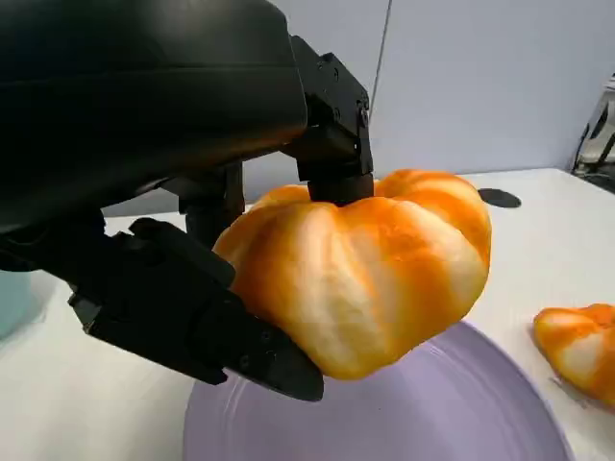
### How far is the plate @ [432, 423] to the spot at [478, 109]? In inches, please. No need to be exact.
17 inches

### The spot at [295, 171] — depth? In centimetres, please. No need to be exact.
48 centimetres

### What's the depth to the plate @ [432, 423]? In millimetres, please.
221 millimetres

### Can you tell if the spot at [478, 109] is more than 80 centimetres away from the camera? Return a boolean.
false

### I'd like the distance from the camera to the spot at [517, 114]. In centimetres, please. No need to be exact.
54 centimetres

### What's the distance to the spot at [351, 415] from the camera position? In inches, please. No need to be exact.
9 inches

